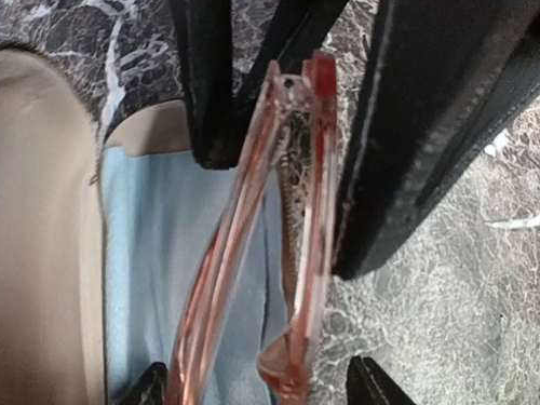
Prompt: how far the surface at (79, 17) from the surface at (210, 117)
Report lengths in cm. No need to be exact.
Response: 10 centimetres.

Prompt: Please report the distance between the lens and the surface at (79, 17). Report lengths in cm. No need to be exact.
Response: 14 centimetres.

Prompt: Along the viewing direction, how far away is the surface at (346, 75)? Report lengths in cm. No need to be exact.
Response: 14 centimetres.

